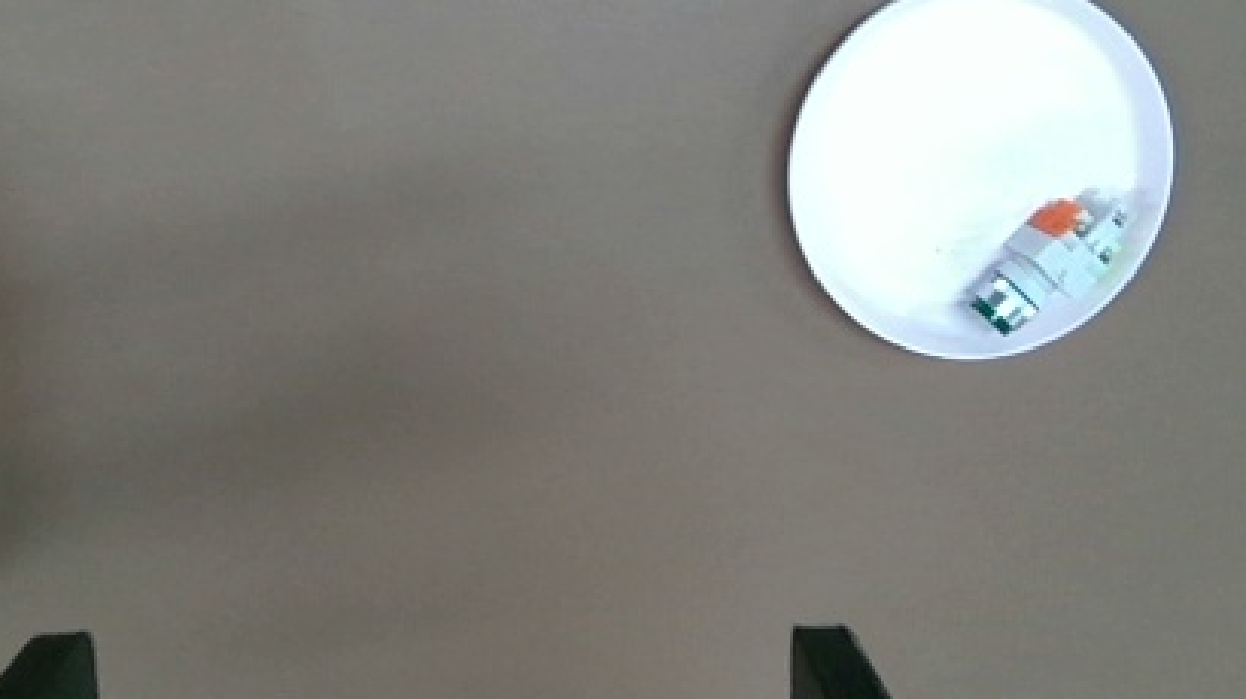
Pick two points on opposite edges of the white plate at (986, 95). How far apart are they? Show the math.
Physical span ≈ 18.6 cm
Edges: (788, 167), (1171, 167)
Span in pixels = 1171 - 788 = 383 px
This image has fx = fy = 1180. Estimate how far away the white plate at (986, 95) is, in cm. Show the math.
Distance from the camera = focal length * physical span / span in pixels = 1180 * 18.6 / 383 = 57.3 cm
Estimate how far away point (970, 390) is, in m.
0.598
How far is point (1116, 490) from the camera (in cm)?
60.7
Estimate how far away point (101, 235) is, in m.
0.583
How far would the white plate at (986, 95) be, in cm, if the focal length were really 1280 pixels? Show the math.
Distance from the camera = focal length * physical span / span in pixels = 1280 * 18.6 / 383 = 62.2 cm
